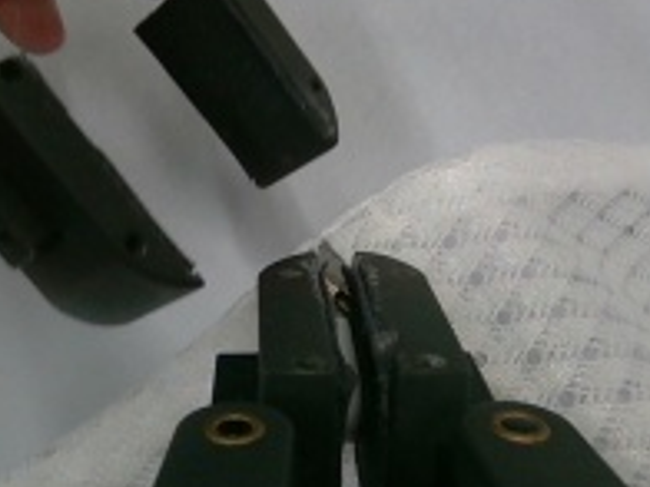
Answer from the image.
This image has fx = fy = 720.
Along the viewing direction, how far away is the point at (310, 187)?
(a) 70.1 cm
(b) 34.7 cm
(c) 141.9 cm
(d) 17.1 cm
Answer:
d
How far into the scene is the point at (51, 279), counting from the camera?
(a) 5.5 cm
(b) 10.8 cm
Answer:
b
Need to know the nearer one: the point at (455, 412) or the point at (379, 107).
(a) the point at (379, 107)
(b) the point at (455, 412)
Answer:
b
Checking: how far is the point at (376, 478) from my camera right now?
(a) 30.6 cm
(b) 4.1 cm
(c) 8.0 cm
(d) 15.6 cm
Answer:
c
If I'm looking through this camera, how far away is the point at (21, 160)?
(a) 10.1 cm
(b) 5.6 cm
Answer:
a
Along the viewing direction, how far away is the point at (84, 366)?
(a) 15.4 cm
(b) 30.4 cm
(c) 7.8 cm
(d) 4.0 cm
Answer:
a
